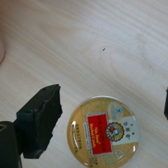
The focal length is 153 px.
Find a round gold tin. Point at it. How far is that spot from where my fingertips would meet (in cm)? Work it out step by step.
Where the fingertips would meet: at (111, 92), depth: about 11.2 cm
Round gold tin: at (104, 130), depth: about 14.2 cm
Forward = object depth - fingertip depth = 14.2 - 11.2 = 3.0 cm
Right of the fingertips: about -0.4 cm
Down from the fingertips: about 3.7 cm
Straight-line distance = sqrt(forward^2 + right^2 + down^2) = sqrt(3.0^2 + (-0.4)^2 + 3.7^2) = 4.8 cm
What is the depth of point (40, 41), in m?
0.176
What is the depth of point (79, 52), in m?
0.174
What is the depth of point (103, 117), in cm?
14.3
